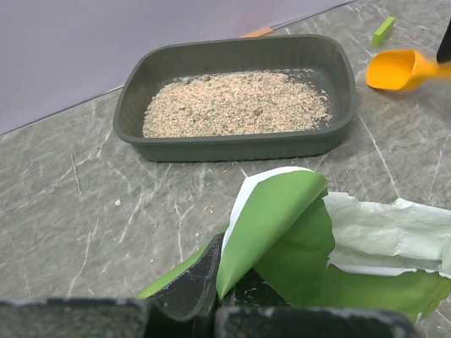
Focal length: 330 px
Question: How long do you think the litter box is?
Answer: About 35.5 centimetres.

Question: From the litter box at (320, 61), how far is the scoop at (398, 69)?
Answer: About 13.3 centimetres.

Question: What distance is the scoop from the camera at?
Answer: About 51.7 centimetres.

